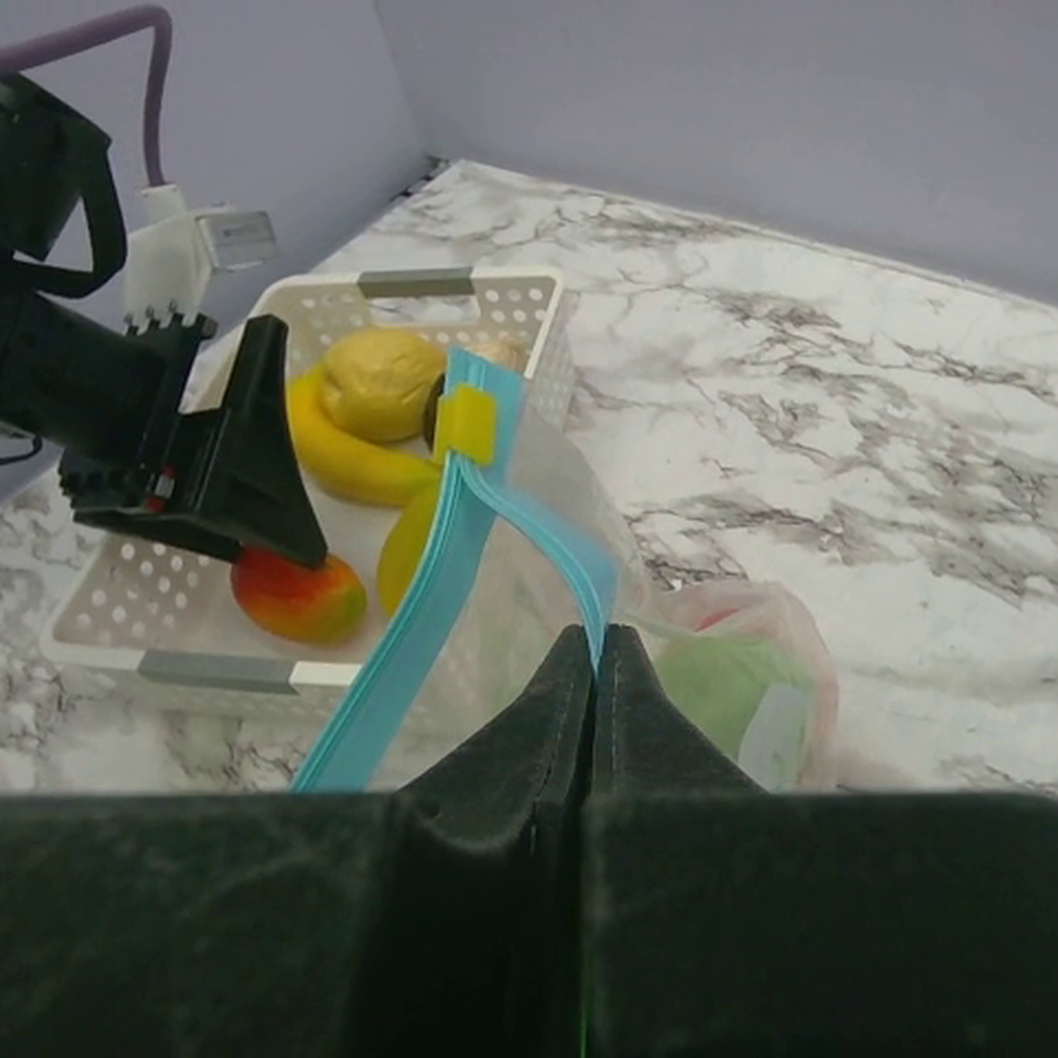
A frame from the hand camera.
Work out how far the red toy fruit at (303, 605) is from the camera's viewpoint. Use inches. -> The camera is 17.3 in from the red toy fruit at (303, 605).
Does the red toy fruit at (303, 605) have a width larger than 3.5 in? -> No
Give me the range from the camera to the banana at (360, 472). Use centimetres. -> The camera is 52.7 cm from the banana at (360, 472).
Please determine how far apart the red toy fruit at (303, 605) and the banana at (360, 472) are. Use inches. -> Approximately 4.5 in.
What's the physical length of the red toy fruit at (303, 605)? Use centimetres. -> close to 6.9 cm
